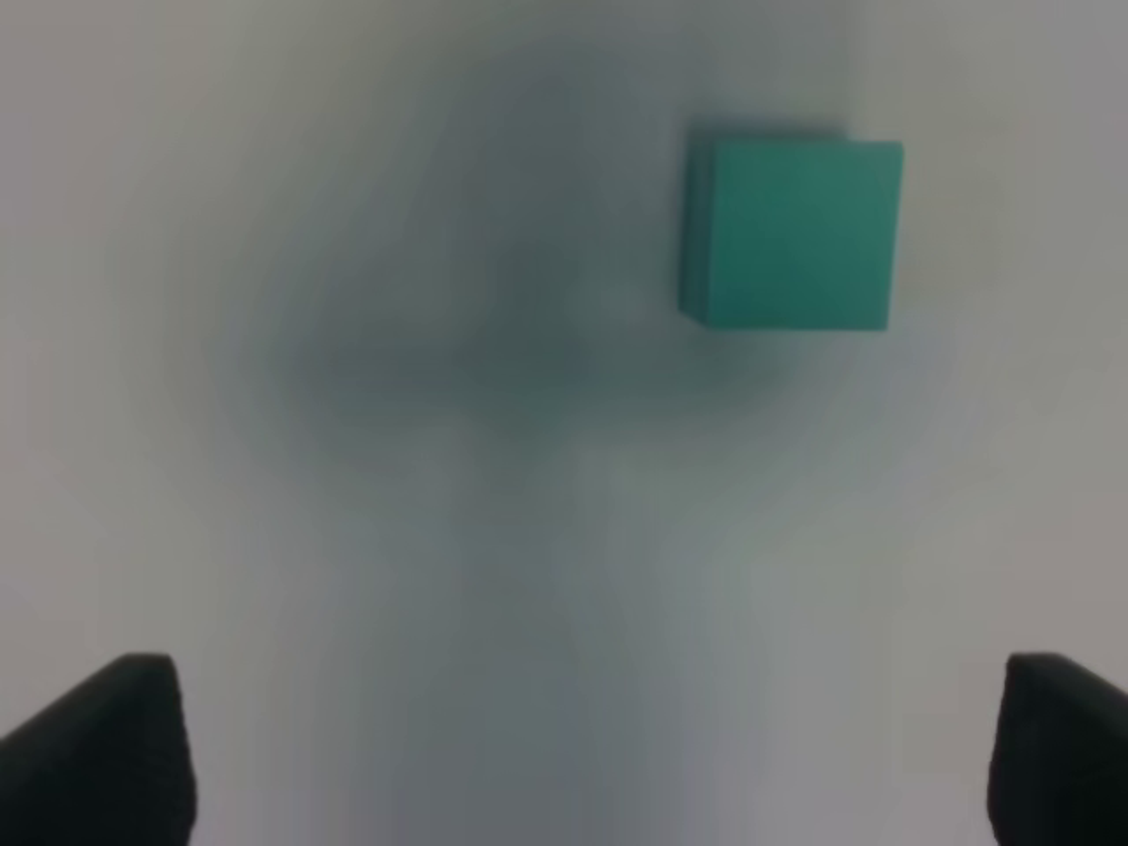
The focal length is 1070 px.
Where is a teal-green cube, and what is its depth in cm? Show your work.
Position in the image: (788, 247)
Opposite edges: (685, 229), (893, 240)
Span in pixels = √((893 - 685)² + (240 - 229)²) = 208 px
True span ≈ 4.7 cm
Depth = focal length · true span / span in pixels = 1070 · 4.7 / 208 = 24.2 cm
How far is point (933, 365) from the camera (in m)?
0.27
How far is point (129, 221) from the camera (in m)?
0.25
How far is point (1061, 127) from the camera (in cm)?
26.2
